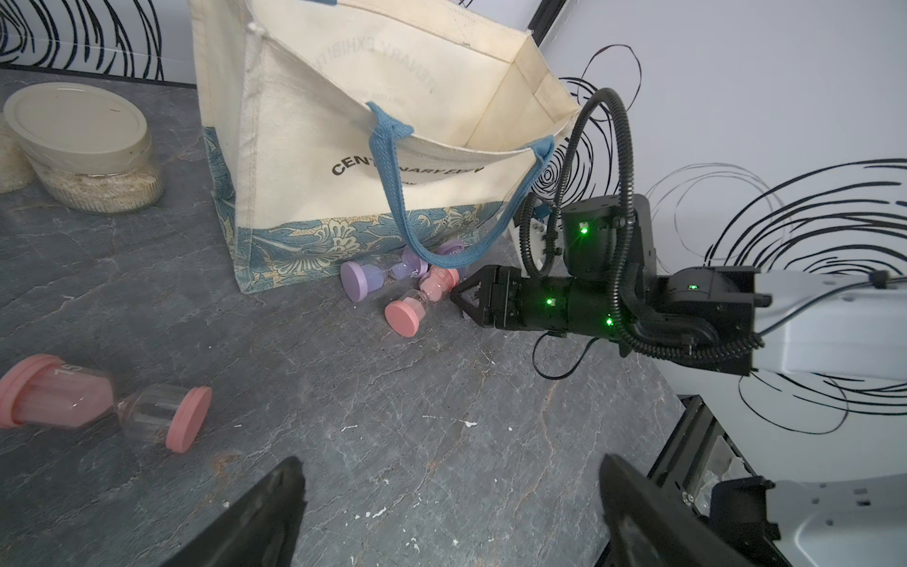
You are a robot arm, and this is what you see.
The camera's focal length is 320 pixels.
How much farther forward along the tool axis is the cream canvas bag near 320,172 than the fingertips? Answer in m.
0.21 metres
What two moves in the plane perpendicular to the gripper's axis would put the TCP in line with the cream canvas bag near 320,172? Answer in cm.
11 centimetres to the left, 5 centimetres up
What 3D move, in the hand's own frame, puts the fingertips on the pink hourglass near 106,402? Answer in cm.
24 centimetres to the left, 8 centimetres down, 10 centimetres forward
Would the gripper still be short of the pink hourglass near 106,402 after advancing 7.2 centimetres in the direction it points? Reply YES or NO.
YES
